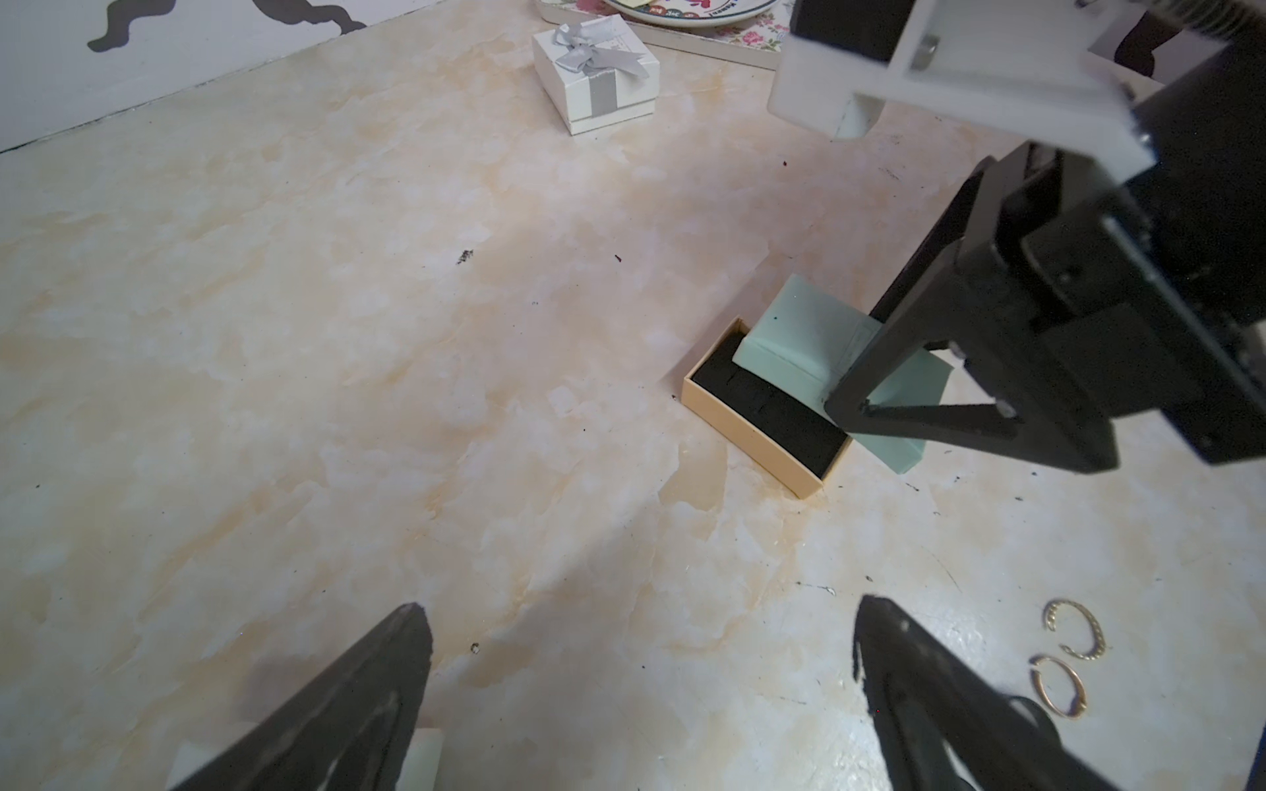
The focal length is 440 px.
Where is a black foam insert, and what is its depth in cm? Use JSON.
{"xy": [811, 438], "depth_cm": 20.5}
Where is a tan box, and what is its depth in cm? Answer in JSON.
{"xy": [705, 405], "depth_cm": 22.2}
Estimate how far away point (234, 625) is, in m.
0.185
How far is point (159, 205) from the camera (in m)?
0.297
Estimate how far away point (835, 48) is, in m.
0.121
